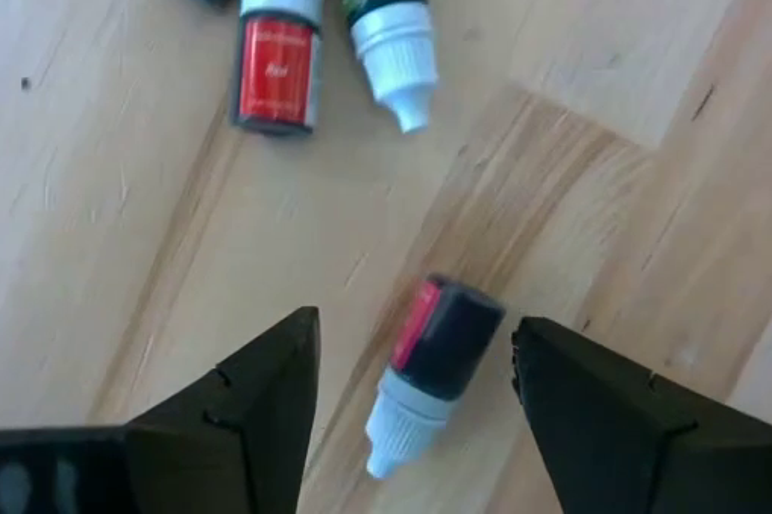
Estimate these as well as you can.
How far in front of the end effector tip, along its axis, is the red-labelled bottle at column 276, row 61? 1.2 cm
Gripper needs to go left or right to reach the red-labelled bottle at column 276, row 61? left
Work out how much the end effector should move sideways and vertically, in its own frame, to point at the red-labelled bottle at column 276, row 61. left: 3.1 cm, then up: 5.7 cm
